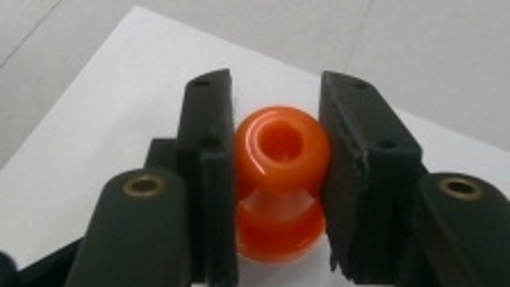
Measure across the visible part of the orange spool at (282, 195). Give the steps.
Real size ≈ 3.1 cm
Endpoints: (282, 108), (282, 260)
Apparent size = 260 - 108 = 152 px
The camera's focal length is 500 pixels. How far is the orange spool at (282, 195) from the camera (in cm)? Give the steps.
Distance from the camera = focal length × real size / apparent size = 500 × 3.1 / 152 = 10.2 cm
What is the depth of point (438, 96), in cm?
15.3
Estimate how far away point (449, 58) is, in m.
0.16
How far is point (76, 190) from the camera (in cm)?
12.4
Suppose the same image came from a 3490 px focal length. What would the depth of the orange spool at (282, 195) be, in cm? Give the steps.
Distance from the camera = focal length × real size / apparent size = 3490 × 3.1 / 152 = 71.2 cm
